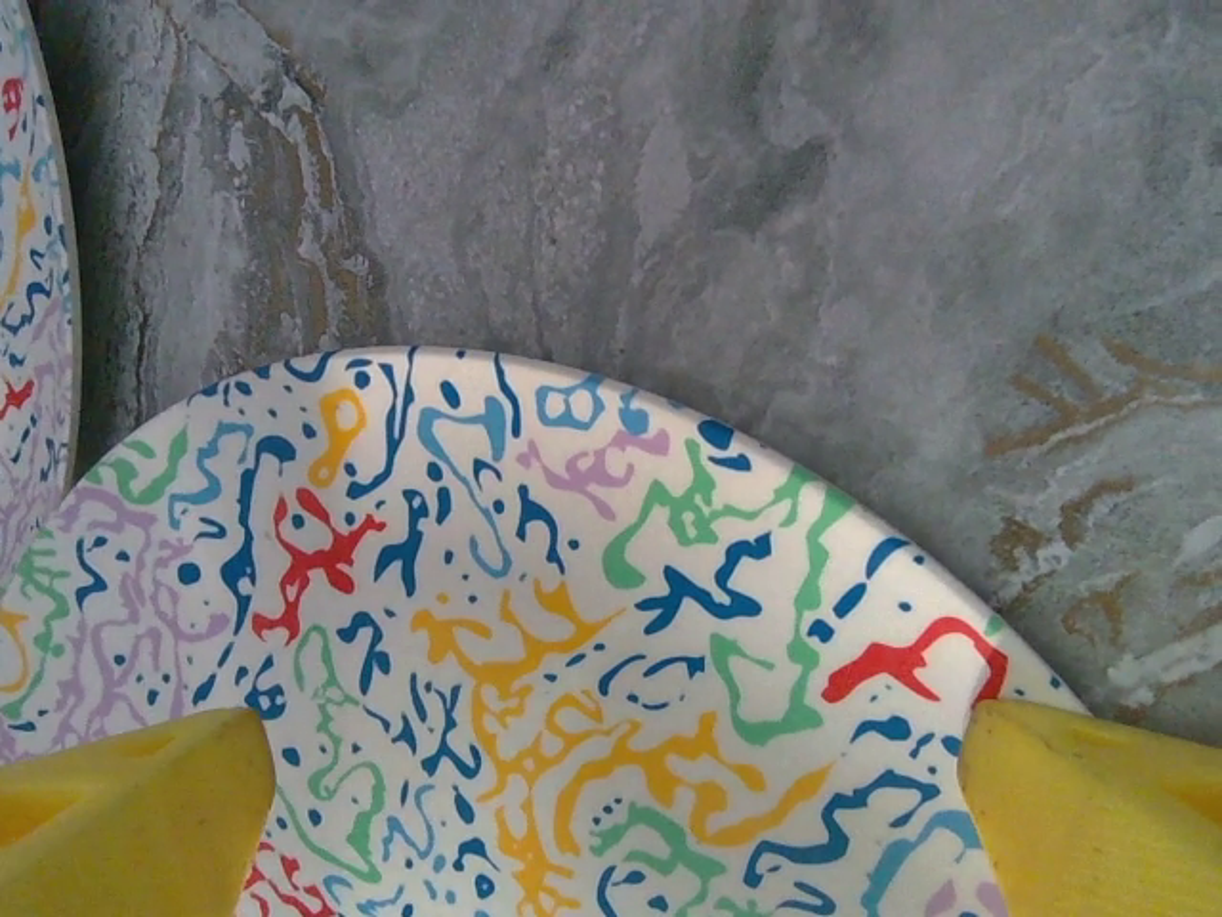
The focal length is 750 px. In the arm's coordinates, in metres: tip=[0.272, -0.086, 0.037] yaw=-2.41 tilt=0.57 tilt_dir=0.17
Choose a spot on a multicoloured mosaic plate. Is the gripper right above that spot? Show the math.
Multicoloured mosaic plate: pixel (575, 654)
Going straight down, the gripper lands at: (679, 684)
Gap right in the picture: about -0.018 m
Gap up in the picture: about 0.003 m
Picture right, in the arm's axes = (cos(yaw), sin(yaw)) = (cos(-2.41), sin(-2.41)) = (-0.744, -0.668)
Picture up, in the arm's axes = (-sin(yaw), cos(yaw)) = (0.668, -0.744)
Move = gap right * picture right + gap up * picture up = -0.018 * (-0.744, -0.668) + 0.003 * (0.668, -0.744) = (0.015, 0.010) m
Target = tip + move = (0.272, -0.086) + (0.015, 0.010) = (0.287, -0.076) m
Length of the move = sqrt(0.015^2 + 0.010^2) = 0.018 m
Lined up (within 0.02 m)? 0.018 < 0.02, so yes
